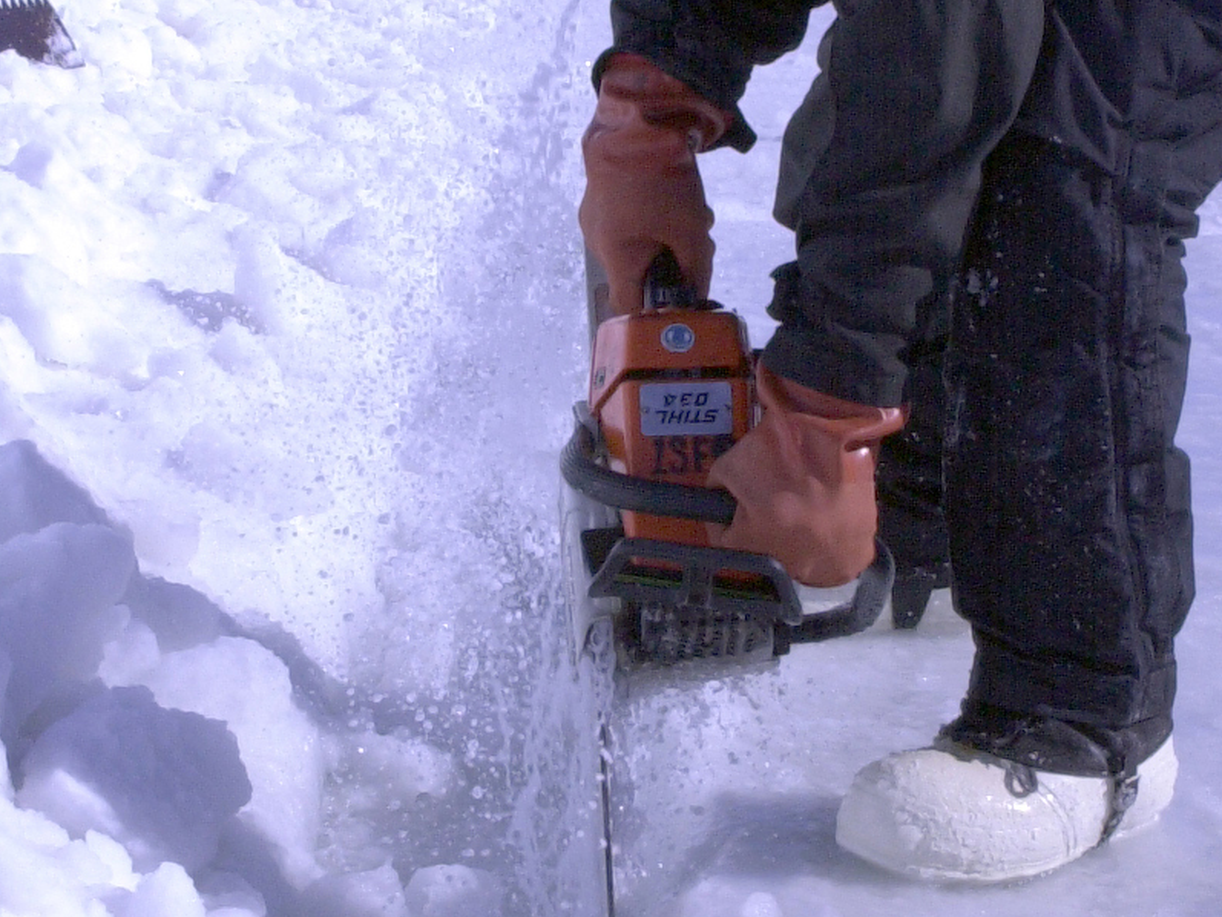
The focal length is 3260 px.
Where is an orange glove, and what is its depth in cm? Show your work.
Position in the image: (646, 175)
Edges: (637, 307), (649, 65)
Size in pixels = √((649 - 637)² + (307 - 65)²) = 242 px
Real size ≈ 22.9 cm
Depth = focal length × real size / size in pixels = 3260 × 22.9 / 242 = 308.5 cm
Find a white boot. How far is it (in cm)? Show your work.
Position in the image: (989, 813)
Edges: (836, 822), (1167, 801)
Size in pixels = √((1167 - 836)² + (822 - 801)²) = 332 px
Real size ≈ 28.4 cm
Depth = focal length × real size / size in pixels = 3260 × 28.4 / 332 = 278.9 cm
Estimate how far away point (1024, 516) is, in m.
2.822
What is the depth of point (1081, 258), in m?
2.743
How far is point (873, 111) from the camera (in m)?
2.566
